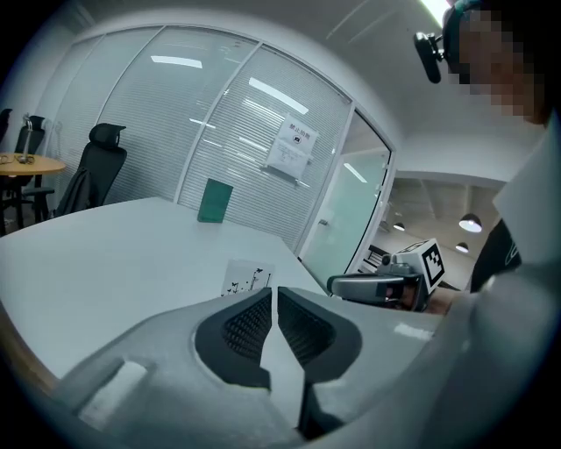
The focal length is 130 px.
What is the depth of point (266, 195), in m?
1.046
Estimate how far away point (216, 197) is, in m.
0.741
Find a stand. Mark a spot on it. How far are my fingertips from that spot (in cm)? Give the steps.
Where the fingertips would meet: pixel (287, 283), depth: about 11.0 cm
Stand: pixel (247, 280), depth: about 23.3 cm
Forward = object depth - fingertip depth = 23.3 - 11.0 = 12.3 cm
Right of the fingertips: about -6.6 cm
Down from the fingertips: about 5.4 cm
Straight-line distance = sqrt(forward^2 + right^2 + down^2) = sqrt(12.3^2 + (-6.6)^2 + 5.4^2) = 15.0 cm
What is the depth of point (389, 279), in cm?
12.8
